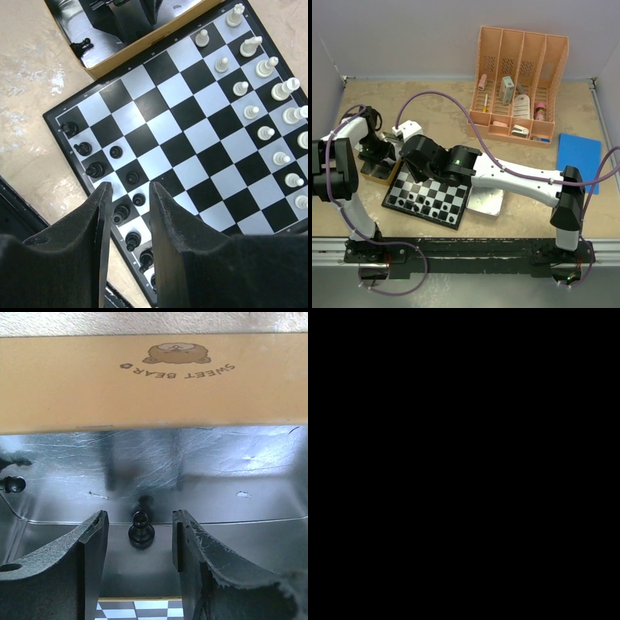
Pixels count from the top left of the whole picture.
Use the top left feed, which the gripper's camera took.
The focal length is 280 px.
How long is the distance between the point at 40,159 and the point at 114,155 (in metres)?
0.106

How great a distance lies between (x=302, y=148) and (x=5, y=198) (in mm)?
377

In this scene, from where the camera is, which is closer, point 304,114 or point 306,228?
point 304,114

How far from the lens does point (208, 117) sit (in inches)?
13.24

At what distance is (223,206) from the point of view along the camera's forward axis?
13.27 inches

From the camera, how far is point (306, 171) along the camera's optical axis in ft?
1.093

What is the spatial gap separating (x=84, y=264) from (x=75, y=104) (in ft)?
0.982

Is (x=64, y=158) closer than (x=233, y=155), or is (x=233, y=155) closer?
(x=233, y=155)

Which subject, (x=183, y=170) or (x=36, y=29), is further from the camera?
(x=36, y=29)

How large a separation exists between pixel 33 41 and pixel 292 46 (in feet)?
1.076

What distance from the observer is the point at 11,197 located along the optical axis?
14.13 inches

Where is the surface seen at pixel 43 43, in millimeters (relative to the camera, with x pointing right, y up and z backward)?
(-147, 146, -360)

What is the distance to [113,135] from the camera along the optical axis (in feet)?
1.118

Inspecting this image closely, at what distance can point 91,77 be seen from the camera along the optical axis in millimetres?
358

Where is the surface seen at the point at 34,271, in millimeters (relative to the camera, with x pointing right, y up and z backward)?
(-19, -19, -43)

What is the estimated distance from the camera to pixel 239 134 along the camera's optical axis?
33.5 cm

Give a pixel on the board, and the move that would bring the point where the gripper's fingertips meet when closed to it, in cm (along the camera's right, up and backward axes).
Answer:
[176,129], offset (3.9, 4.7, -18.9)

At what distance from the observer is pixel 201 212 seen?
1.108 feet
